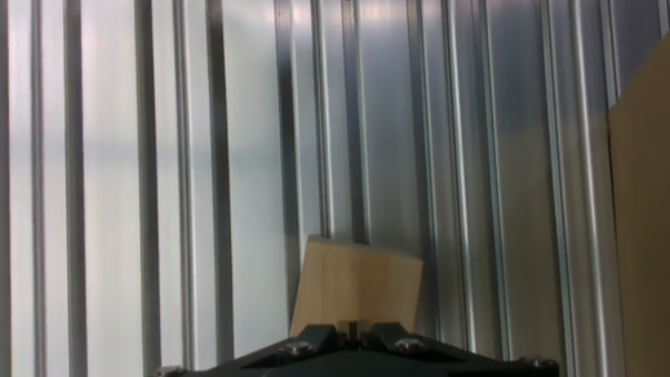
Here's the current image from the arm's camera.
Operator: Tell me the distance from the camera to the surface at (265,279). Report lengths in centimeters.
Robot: 33.9
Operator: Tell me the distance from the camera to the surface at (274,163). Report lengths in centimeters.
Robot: 34.2
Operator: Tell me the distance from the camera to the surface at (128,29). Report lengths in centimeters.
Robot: 34.2
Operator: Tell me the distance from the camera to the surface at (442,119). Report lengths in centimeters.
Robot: 34.8
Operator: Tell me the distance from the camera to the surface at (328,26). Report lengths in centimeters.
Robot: 34.7
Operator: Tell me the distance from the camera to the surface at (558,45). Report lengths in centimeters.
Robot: 35.4
